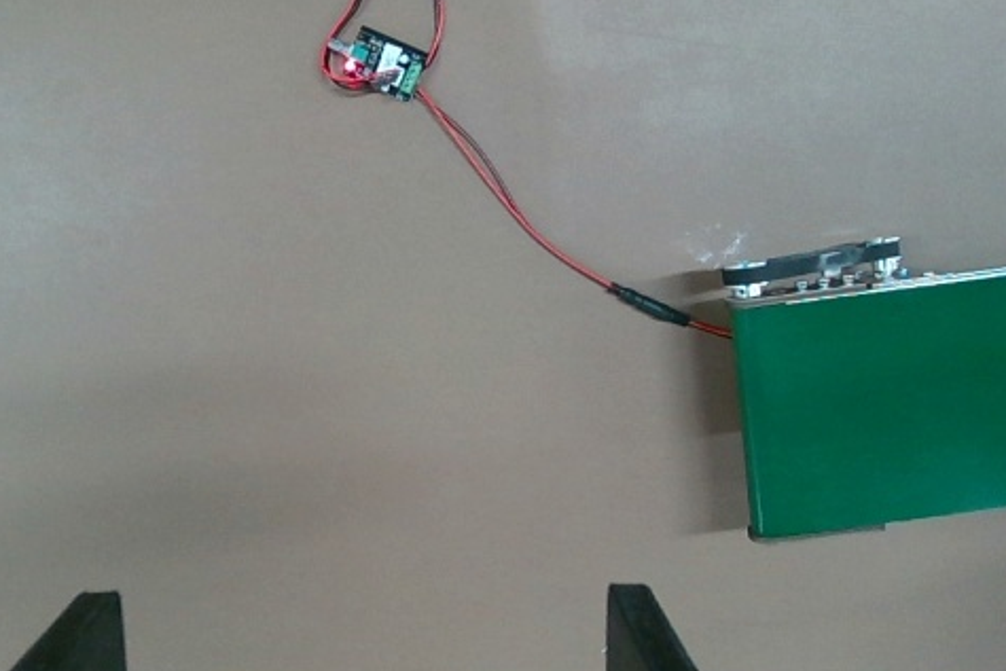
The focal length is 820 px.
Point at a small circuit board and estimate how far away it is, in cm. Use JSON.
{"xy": [388, 64], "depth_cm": 54.5}
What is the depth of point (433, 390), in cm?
58.1
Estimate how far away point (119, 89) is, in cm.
56.2
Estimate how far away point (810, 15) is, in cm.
54.5
